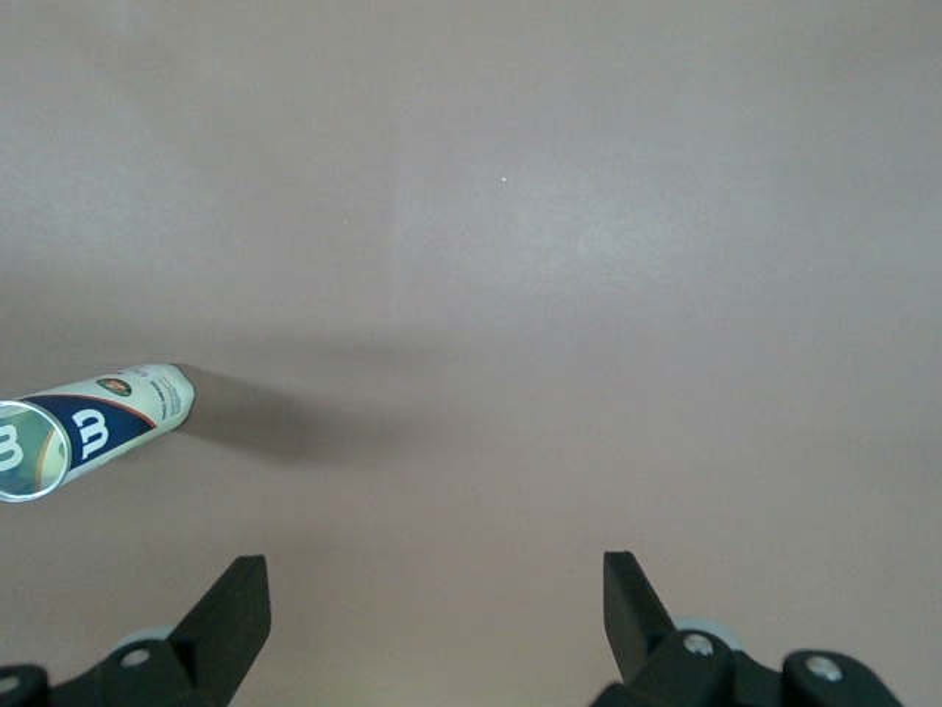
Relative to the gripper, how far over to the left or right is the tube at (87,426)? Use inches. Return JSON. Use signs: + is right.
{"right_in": -11.3}
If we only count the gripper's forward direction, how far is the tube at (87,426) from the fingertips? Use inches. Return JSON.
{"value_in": 10.8}
